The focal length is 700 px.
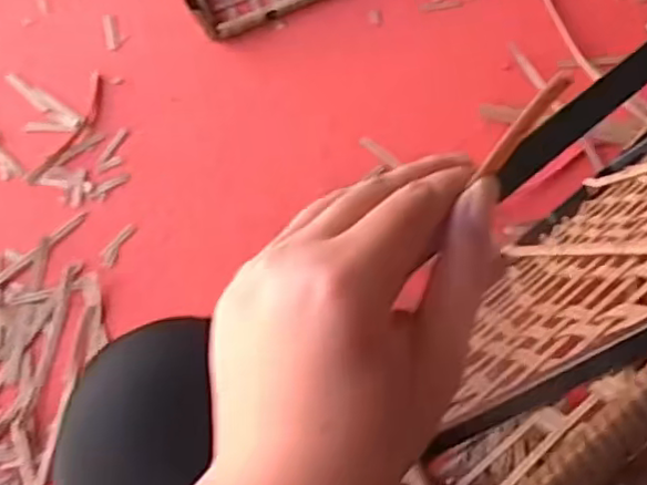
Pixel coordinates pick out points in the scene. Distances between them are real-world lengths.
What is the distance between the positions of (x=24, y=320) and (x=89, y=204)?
16.7 centimetres

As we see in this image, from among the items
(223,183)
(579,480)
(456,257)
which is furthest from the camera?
(223,183)

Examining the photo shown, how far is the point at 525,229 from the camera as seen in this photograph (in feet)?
2.973

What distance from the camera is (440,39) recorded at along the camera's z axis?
1039 millimetres

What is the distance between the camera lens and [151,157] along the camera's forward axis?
3.568ft

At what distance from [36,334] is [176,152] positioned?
0.290 m

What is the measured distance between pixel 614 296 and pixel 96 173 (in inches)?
32.44

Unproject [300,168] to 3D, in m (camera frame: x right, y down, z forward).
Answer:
(-0.027, -0.109, 1.041)

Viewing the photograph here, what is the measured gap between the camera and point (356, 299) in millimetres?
216

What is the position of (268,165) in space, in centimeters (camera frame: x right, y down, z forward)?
(-7.2, -11.4, 104.9)

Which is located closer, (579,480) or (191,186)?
(579,480)

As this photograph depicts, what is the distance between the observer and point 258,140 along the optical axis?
106.0 centimetres

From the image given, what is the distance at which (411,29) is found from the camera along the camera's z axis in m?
1.058

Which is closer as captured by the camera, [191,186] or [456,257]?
[456,257]

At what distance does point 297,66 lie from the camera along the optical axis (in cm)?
109.2

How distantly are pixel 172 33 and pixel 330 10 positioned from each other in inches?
9.75

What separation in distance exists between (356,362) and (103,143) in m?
0.970

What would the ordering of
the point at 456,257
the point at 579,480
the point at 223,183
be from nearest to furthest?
1. the point at 456,257
2. the point at 579,480
3. the point at 223,183

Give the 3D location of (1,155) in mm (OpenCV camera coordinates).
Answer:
(-445, -134, 1141)

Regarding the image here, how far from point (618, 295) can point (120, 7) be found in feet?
3.297

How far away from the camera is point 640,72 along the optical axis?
280 millimetres

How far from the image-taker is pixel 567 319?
50.7 centimetres
